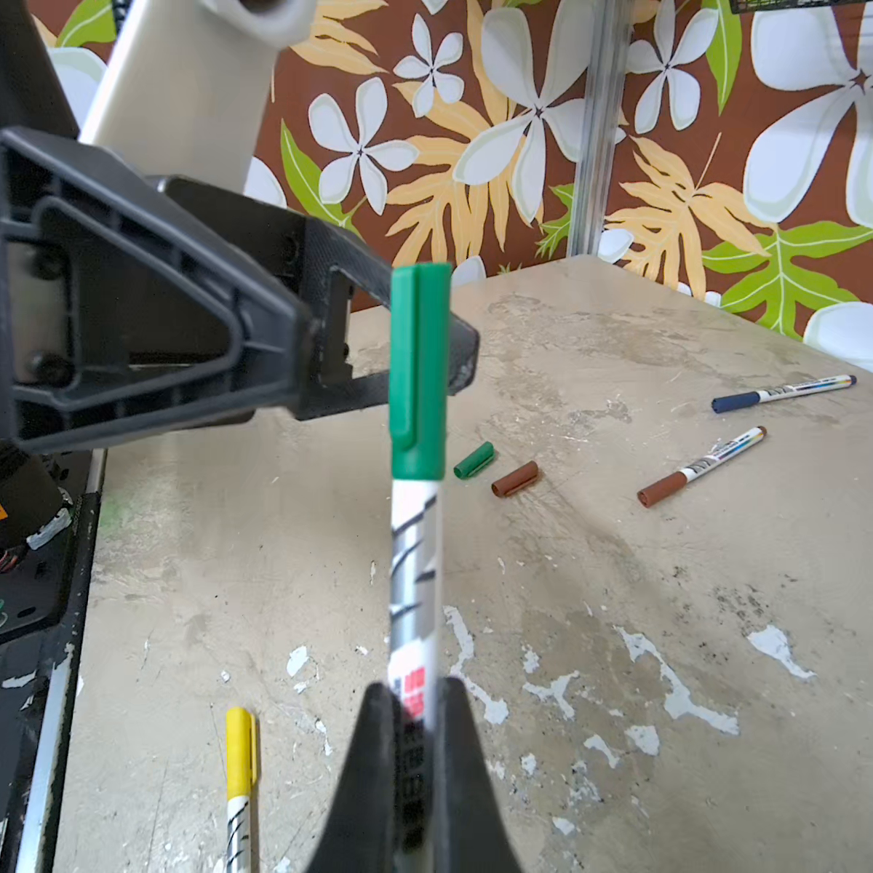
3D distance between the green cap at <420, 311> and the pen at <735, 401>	17.9 inches
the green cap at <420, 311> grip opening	0.4 inches
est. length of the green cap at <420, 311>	1.5 inches
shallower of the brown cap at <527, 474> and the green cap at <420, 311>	The green cap
